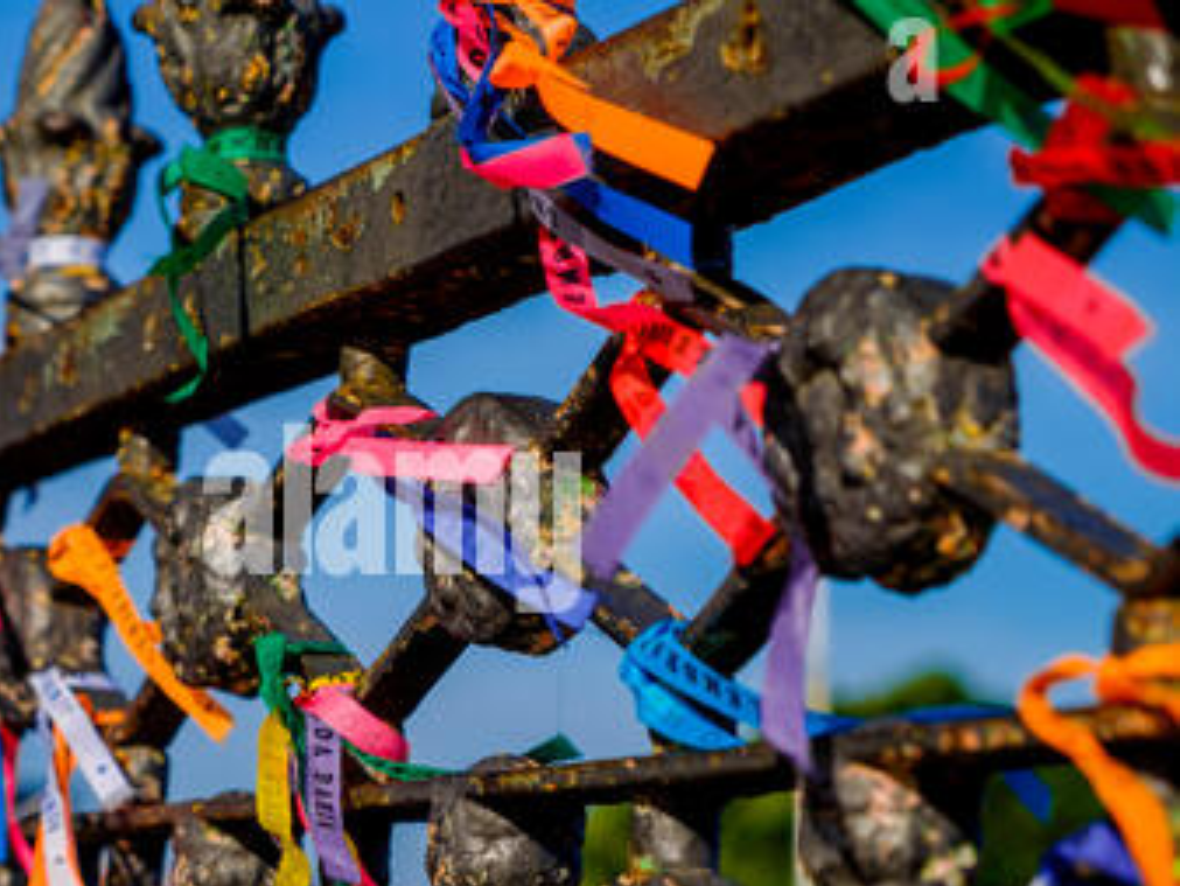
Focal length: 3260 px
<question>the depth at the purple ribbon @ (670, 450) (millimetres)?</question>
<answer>827</answer>
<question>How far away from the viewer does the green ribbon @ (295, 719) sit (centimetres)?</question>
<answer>103.1</answer>
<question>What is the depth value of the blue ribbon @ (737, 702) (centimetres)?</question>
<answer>86.1</answer>
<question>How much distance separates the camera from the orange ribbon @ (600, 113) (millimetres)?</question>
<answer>876</answer>
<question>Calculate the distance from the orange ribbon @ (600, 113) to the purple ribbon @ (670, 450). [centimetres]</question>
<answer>10.5</answer>
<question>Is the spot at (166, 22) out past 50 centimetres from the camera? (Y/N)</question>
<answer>Y.</answer>
